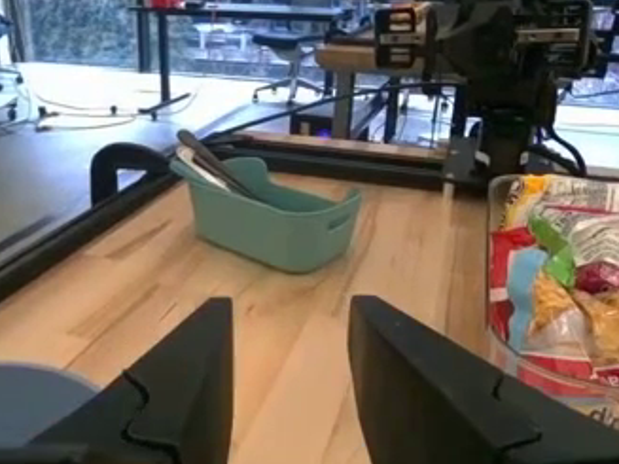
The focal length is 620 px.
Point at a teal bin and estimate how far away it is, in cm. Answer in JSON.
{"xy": [292, 233], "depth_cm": 49.8}
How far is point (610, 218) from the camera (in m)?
0.318
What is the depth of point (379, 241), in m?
0.585
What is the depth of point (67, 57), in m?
5.368
